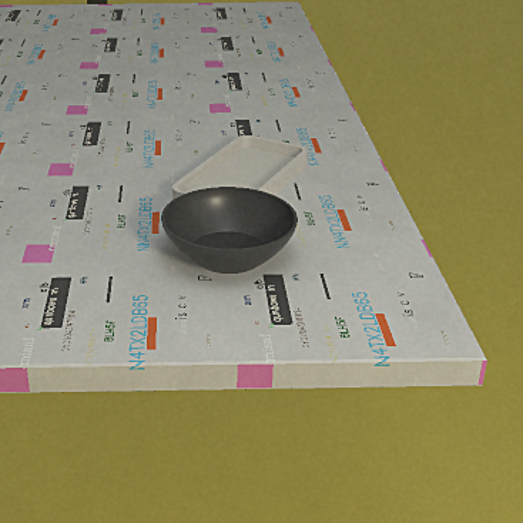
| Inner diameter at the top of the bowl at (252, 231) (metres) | 0.128 m |
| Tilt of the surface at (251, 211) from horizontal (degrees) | 55° |
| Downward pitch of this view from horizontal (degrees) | 31° |
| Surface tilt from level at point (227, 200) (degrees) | 63° |
